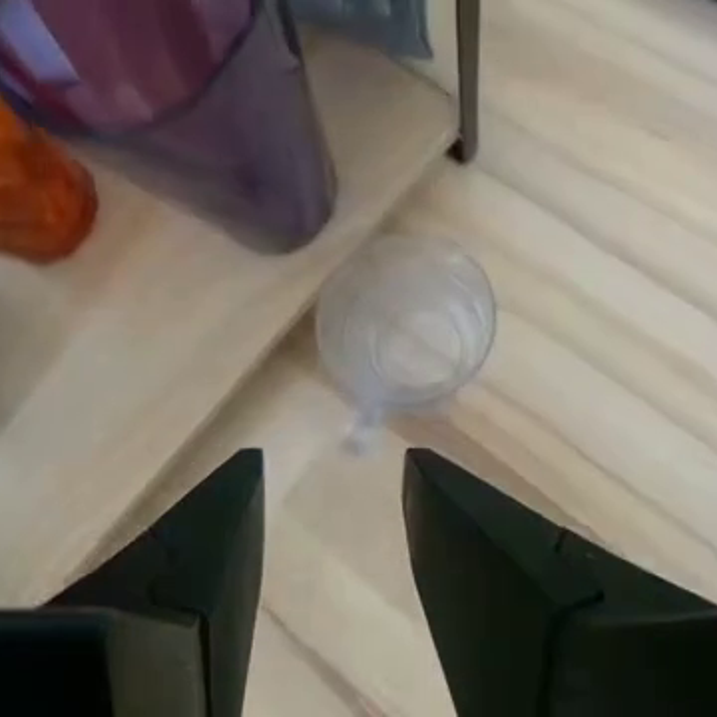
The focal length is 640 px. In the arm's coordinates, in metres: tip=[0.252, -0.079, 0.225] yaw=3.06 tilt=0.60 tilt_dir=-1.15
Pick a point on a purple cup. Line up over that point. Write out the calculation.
Purple cup: at (190, 100)
Spot straight below the gripper: (445, 469)
Offset right in the image: about -0.049 m
Offset up in the image: about 0.097 m
Image right, in the arm's axes = (cos(yaw), sin(yaw)) = (cos(3.06), sin(3.06)) = (-0.997, 0.082)
Image up, in the arm's axes = (-sin(yaw), cos(yaw)) = (-0.082, -0.997)
Move = offset right * image right + offset up * image up = -0.049 * (-0.997, 0.082) + 0.097 * (-0.082, -0.997) = (0.041, -0.101) m
Goal = tip + move = (0.252, -0.079) + (0.041, -0.101) = (0.293, -0.180) m
Distance to move = sqrt(0.041^2 + (-0.101)^2) = 0.109 m
Lined up to begin with (within 0.02 m)? 0.109 >= 0.02, so no
